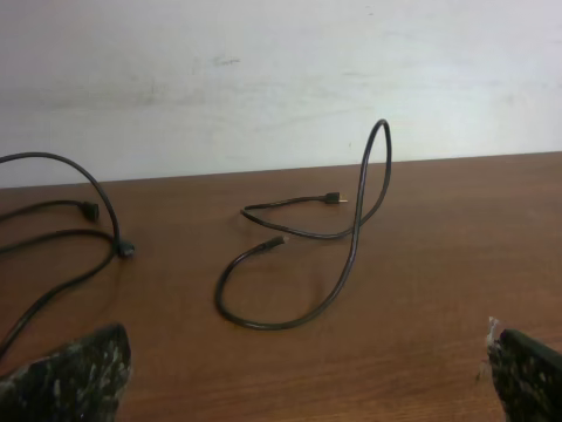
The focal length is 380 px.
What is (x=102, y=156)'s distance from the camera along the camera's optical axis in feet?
2.02

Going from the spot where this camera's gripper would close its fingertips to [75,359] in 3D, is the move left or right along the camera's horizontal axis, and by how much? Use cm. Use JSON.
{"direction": "left", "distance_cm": 4.8}

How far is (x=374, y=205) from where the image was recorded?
1.659 ft

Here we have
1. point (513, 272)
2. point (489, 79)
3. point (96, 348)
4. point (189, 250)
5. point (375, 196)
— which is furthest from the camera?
point (489, 79)

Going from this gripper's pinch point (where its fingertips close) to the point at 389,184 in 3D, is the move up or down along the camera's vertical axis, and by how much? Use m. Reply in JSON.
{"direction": "up", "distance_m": 0.073}

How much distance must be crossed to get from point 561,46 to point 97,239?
0.72m

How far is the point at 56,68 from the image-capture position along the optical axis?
21.83 inches

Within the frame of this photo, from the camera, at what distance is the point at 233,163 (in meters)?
0.63

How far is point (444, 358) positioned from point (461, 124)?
0.45 metres

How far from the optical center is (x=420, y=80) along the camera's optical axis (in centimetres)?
57.0

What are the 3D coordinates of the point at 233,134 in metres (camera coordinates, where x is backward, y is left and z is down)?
(-0.604, 0.072, -0.120)

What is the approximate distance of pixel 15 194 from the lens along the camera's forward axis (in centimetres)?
61.1

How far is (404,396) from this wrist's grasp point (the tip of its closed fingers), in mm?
210

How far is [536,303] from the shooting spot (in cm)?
32.7

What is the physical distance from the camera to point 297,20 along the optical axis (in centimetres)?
52.9

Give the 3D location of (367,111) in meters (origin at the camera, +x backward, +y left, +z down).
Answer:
(-0.591, -0.137, -0.156)

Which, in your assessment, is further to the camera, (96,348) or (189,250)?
(189,250)

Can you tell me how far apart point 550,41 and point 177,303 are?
0.64 m

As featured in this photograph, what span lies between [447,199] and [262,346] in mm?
337

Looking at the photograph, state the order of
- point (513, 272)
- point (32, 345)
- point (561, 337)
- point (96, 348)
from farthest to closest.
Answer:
point (513, 272)
point (32, 345)
point (561, 337)
point (96, 348)

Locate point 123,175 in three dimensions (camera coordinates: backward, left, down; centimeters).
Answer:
(-63.3, 24.9, -5.7)

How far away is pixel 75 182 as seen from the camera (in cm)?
63.5

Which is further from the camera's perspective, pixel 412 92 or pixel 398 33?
pixel 412 92

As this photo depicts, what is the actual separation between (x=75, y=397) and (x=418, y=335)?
285 mm

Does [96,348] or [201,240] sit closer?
[96,348]

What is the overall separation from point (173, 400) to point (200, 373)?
0.03m

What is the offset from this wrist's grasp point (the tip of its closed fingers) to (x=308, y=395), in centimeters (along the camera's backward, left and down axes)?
(-17.7, -1.1, 9.9)
